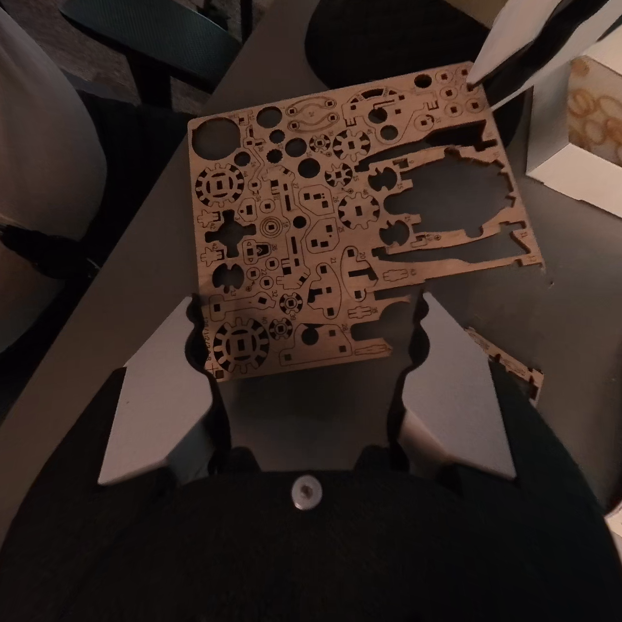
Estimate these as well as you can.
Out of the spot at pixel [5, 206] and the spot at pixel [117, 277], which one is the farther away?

The spot at pixel [5, 206].

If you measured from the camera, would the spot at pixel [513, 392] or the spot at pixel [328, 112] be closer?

The spot at pixel [513, 392].

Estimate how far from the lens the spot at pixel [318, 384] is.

Around 15 centimetres.

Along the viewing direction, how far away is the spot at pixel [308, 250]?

Around 15 centimetres.

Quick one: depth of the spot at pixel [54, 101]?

Around 20 centimetres.

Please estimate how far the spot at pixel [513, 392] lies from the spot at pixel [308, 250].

Around 11 centimetres.

